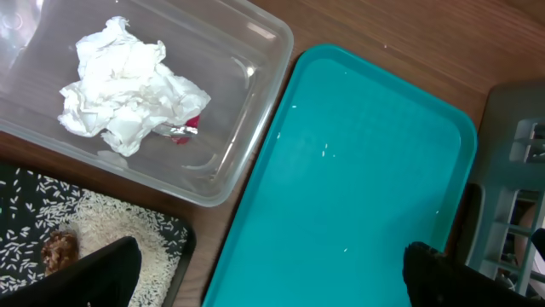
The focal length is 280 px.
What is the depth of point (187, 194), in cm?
24.7
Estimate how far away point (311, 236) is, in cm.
37.0
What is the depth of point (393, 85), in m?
0.393
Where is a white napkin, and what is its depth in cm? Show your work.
Pixel: (129, 96)
Edge pixels: (75, 133), (164, 55)
Size in the image = √((164 - 75)² + (133 - 55)²) = 118 px
Real size ≈ 11.4 cm
Depth = focal length · real size / size in the image = 280 · 11.4 / 118 = 27.1 cm
